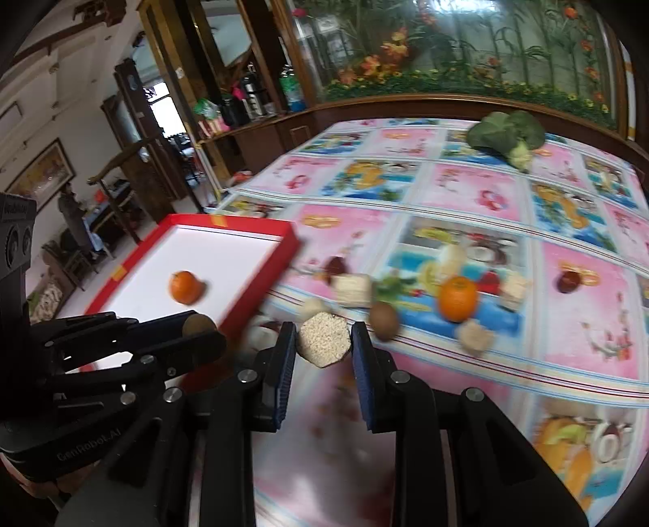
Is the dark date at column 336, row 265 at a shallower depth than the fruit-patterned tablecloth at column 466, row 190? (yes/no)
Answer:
Yes
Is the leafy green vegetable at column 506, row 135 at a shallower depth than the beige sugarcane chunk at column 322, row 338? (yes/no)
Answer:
No
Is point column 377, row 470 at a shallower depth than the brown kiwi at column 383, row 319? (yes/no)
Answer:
Yes
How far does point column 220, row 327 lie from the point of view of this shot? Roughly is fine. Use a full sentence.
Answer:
The camera sees point column 220, row 327 at a depth of 17 centimetres.
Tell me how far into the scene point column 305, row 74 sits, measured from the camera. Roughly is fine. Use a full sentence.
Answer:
The depth of point column 305, row 74 is 112 centimetres.
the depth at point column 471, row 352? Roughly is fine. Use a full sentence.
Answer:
The distance from the camera to point column 471, row 352 is 13 centimetres.
